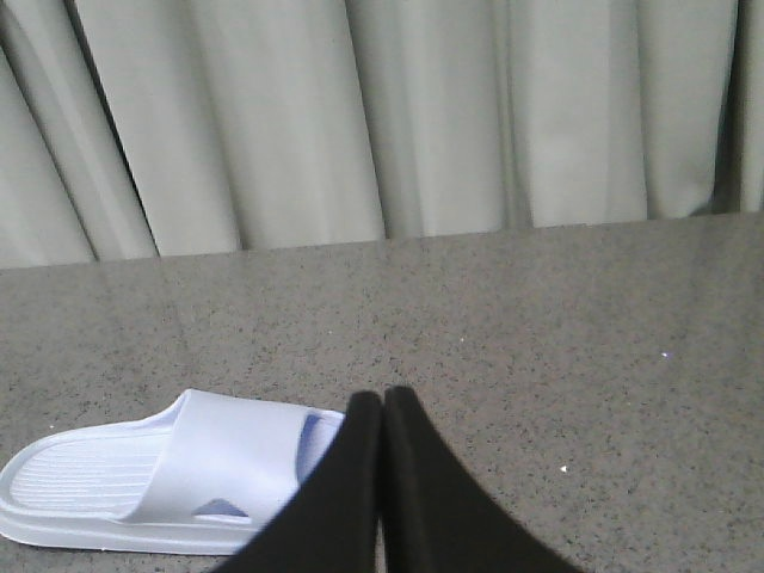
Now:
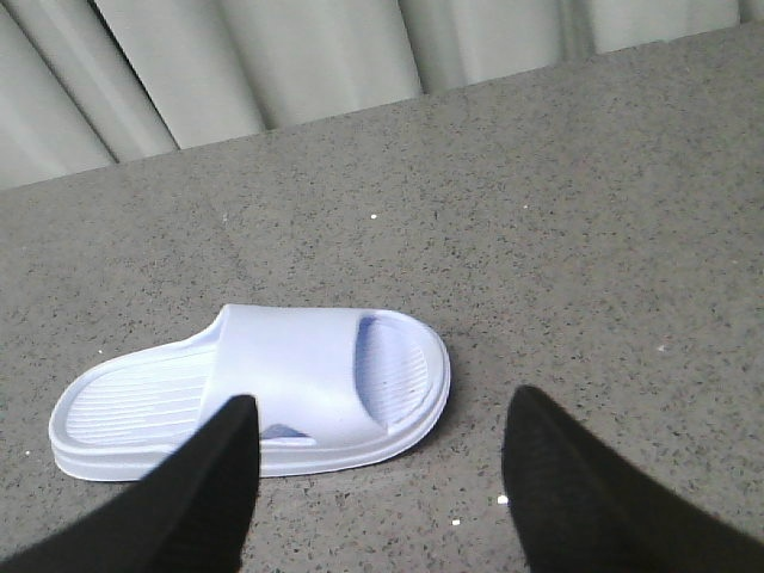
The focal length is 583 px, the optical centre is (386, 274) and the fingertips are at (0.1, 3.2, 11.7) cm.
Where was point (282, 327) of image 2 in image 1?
[236, 413]
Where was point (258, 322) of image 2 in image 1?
[214, 409]
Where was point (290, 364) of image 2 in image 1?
[239, 446]
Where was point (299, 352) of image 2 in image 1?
[248, 436]
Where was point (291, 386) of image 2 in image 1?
[238, 465]
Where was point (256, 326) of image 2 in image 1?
[212, 412]
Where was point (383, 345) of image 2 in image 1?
[325, 442]
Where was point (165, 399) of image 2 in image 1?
[113, 473]
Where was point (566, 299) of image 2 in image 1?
[488, 419]
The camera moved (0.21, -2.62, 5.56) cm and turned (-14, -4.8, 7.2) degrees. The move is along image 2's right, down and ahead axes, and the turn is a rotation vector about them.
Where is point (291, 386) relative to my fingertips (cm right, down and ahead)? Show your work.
Match in image 1: (238, 465)
Lens distortion: small
With the camera's turn undone = (238, 465) rotated by (14, 4.8, -7.2) degrees = (310, 327)
Shift in y = 327 - 386 = -59 px
Pixels from centre = 327 - 274 = 53 px
Depth = (focal length · move down - pixels from centre · move ahead) / shift = (583 · (-2.62) - 53 · 5.56) / (-59) = (-1527.46 - 294.68) / (-59) = -1822.14 / (-59) = 30.9 cm
Right of the camera = (x - centre x) · depth / focal length = (291 - 386) · 30.9 / 583 = -5.0 cm
Down from the camera = (y - centre y) · depth / focal length = (386 - 274) · 30.9 / 583 = 5.9 cm
From the fingertips = (right, down, depth) - fingertips = (-5.0, 5.9, 30.9) - (0.1, 3.2, 11.7) = (-5.1, 2.7, 19.2) cm
Between the fingers? no
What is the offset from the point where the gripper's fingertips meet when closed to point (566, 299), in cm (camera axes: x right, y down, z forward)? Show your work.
Match in image 1: (488, 419)
Lens distortion: small
With the camera's turn undone = (488, 419) rotated by (14, 4.8, -7.2) degrees = (544, 259)
Shift in y = 259 - 299 = -40 px
Pixels from centre = 259 - 274 = -15 px
Depth = (focal length · move down - pixels from centre · move ahead) / shift = (583 · (-2.62) - (-15) · 5.56) / (-40) = (-1527.46 - (-83.4)) / (-40) = -1444.06 / (-40) = 36.1 cm
Right of the camera = (x - centre x) · depth / focal length = (566 - 386) · 36.1 / 583 = 11.1 cm
Down from the camera = (y - centre y) · depth / focal length = (299 - 274) · 36.1 / 583 = 1.5 cm
From the fingertips = (right, down, depth) - fingertips = (11.1, 1.5, 36.1) - (0.1, 3.2, 11.7) = (11.0, -1.7, 24.4) cm
Between the fingers? no
